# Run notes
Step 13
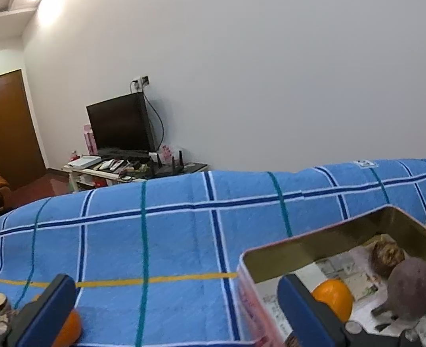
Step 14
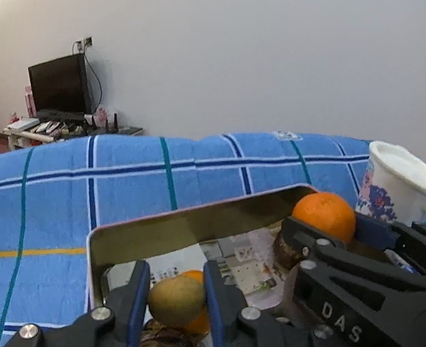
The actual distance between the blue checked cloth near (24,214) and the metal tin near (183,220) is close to 16.5 cm.
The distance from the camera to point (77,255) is 17.7 cm.
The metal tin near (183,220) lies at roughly 18.0 cm from the camera.
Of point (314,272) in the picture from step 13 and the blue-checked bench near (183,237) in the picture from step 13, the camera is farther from the blue-checked bench near (183,237) in the picture from step 13.
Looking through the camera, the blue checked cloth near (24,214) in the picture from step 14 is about 18.7 cm away.
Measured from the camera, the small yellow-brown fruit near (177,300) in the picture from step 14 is 9.2 cm away.
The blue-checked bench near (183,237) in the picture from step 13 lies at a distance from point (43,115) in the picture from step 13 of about 404.1 cm.
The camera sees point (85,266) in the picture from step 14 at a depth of 17.0 cm.
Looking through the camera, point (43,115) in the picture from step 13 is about 312.6 cm away.
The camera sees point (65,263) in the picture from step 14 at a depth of 16.7 cm.
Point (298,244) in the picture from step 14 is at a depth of 13.2 cm.
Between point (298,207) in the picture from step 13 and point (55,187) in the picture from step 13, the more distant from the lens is point (55,187) in the picture from step 13.
